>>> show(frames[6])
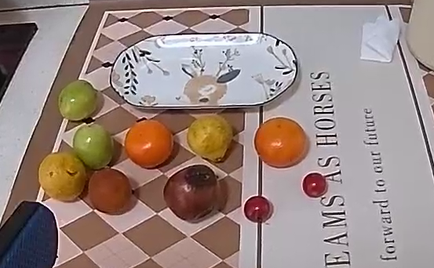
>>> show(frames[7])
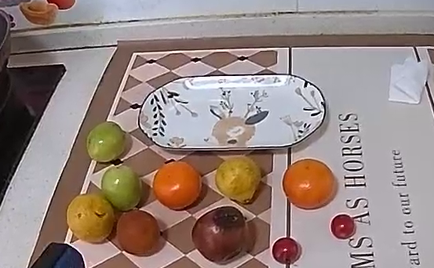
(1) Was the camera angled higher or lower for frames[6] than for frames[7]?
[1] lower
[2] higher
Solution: 1
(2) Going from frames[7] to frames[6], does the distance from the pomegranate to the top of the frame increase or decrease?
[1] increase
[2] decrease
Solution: 2
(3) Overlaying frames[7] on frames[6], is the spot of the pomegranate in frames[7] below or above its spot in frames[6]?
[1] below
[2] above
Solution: 1
